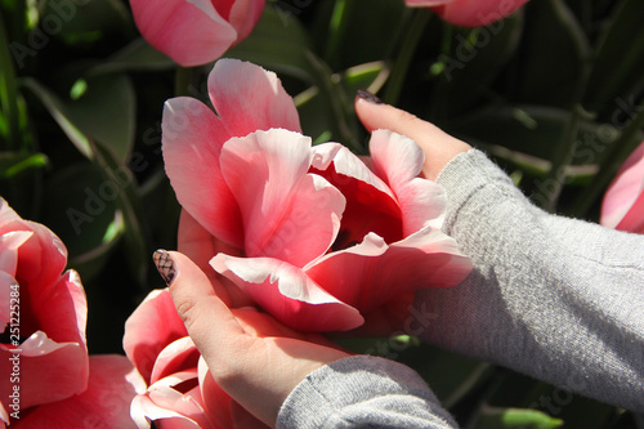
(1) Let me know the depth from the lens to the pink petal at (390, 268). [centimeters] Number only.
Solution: 60.6
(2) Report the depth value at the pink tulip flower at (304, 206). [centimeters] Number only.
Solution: 58.2
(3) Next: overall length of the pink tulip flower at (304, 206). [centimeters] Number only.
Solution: 19.2
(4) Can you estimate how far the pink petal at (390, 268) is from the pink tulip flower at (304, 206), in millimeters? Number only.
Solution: 66
